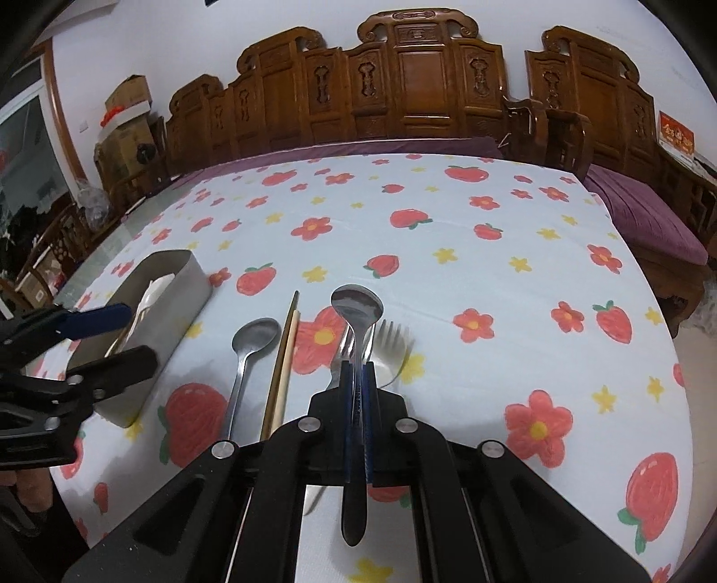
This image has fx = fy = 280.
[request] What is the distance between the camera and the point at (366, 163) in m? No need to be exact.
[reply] 0.51m
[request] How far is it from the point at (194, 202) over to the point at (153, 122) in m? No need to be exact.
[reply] 1.82m
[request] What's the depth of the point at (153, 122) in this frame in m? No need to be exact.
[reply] 1.35m
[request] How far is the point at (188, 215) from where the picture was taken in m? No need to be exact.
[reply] 0.51m
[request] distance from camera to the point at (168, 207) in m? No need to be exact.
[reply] 0.63m
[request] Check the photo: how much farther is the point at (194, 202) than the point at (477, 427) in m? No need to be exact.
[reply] 0.42m
